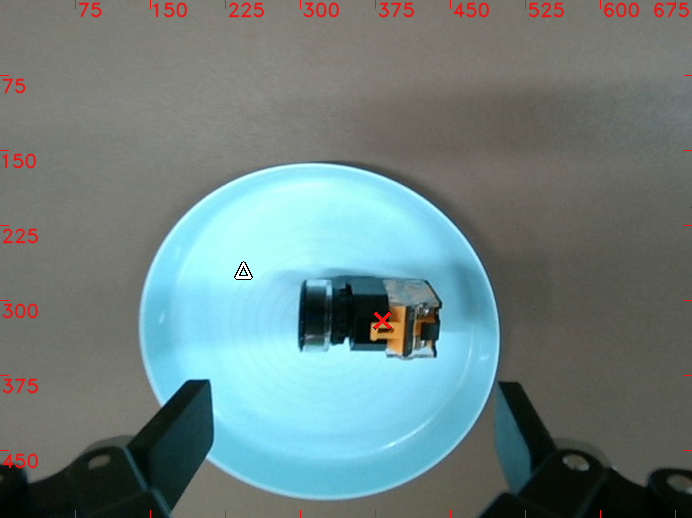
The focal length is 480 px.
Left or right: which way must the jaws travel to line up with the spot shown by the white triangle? Left
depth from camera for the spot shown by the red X 8.7 inches
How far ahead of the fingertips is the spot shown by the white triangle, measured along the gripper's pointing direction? 3.6 inches
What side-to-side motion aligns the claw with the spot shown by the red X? 0.4 inches to the right
